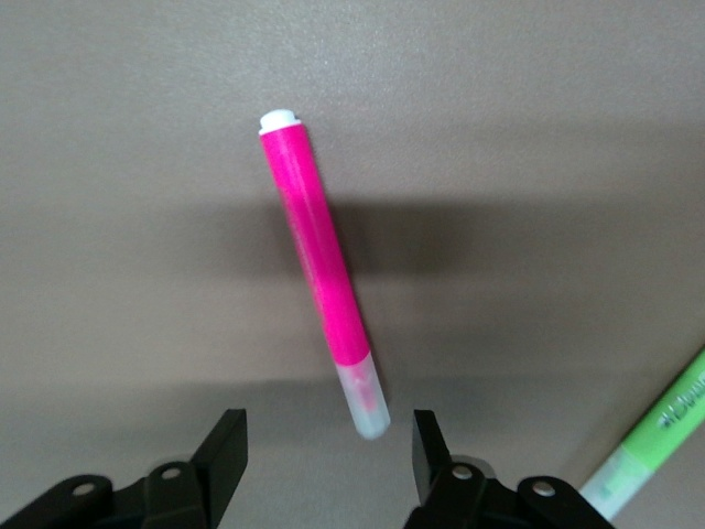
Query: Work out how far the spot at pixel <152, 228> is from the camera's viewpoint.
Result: Approx. 16.3 centimeters
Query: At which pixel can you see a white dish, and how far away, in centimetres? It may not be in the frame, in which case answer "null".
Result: null
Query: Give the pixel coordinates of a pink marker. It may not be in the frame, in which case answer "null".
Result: <320, 281>
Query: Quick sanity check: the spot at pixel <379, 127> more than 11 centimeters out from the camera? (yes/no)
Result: Yes
